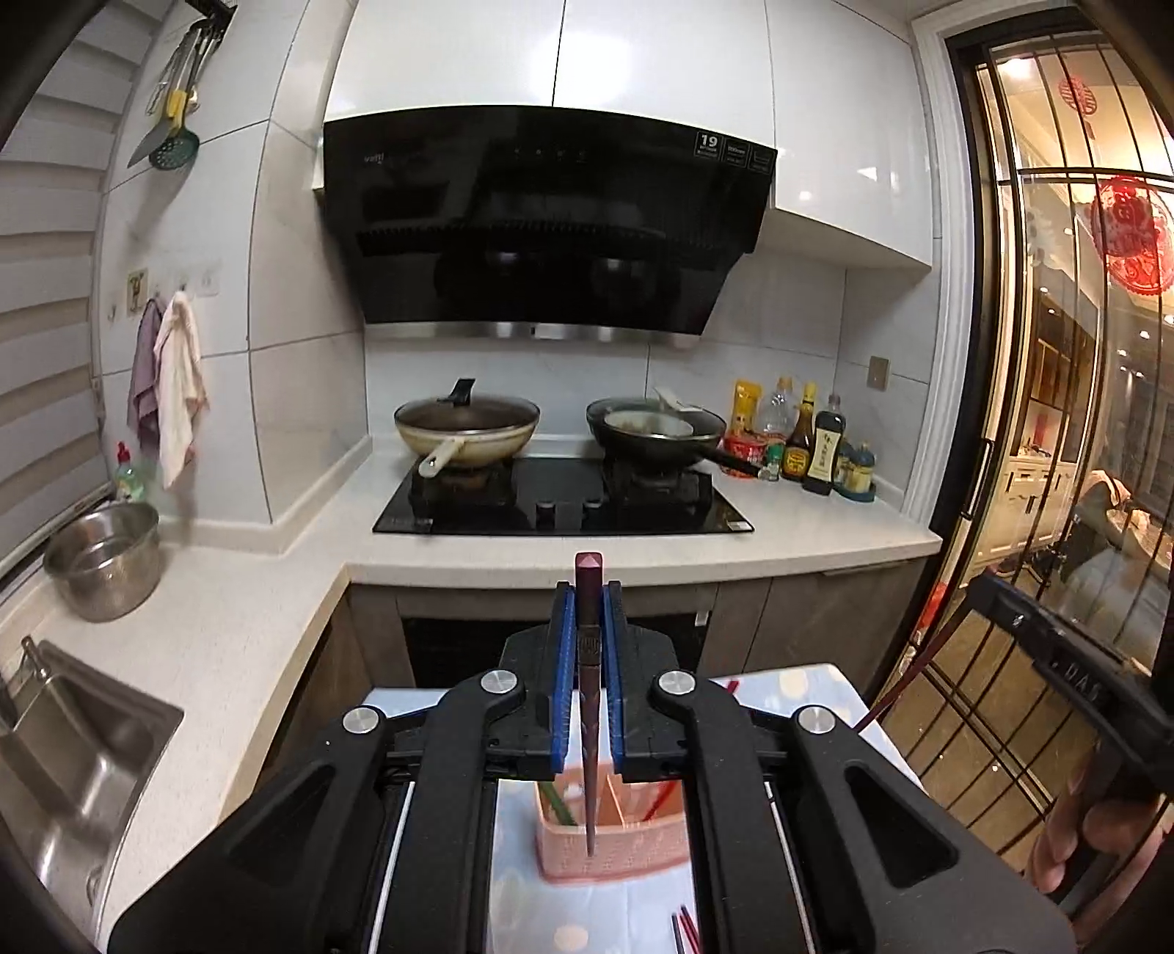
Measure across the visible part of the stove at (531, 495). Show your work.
Actual size ≈ 75.1 cm
Edges: (393, 495), (724, 497)
Apparent size = √((724 − 393)² + (497 − 495)²) = 331 px
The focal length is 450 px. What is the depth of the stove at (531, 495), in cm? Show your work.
Distance from the camera = focal length × actual size ÷ apparent size = 450 × 75.1 ÷ 331 = 102.1 cm
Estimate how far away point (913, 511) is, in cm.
96.6
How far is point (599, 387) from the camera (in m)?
1.238
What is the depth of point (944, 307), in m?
0.802
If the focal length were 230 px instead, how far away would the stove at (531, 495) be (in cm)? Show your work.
Distance from the camera = focal length × actual size ÷ apparent size = 230 × 75.1 ÷ 331 = 52.2 cm
